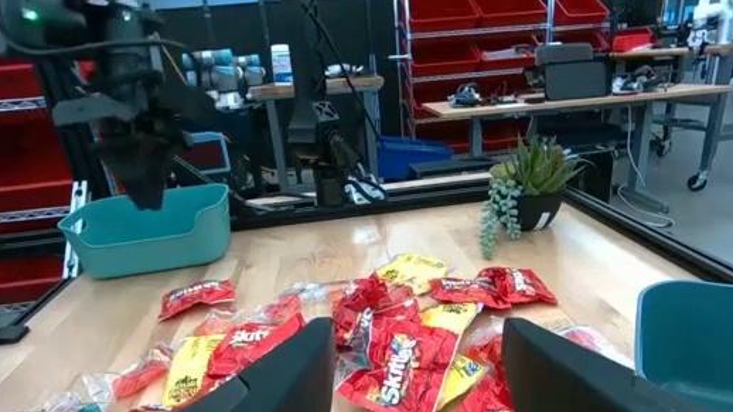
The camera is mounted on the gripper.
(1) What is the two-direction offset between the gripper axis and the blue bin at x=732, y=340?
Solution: 0.218 meters to the right and 0.099 meters down
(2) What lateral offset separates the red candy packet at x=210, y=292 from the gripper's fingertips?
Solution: 0.198 meters to the left
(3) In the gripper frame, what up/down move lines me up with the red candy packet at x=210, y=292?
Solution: 0.162 meters down
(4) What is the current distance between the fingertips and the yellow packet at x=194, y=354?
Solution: About 0.331 meters
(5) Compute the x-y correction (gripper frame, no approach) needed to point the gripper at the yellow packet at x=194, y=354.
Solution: 0.166 meters to the left and 0.159 meters down
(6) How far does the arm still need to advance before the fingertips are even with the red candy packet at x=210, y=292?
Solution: About 0.367 meters
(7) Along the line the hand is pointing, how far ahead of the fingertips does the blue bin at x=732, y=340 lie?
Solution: About 0.161 meters
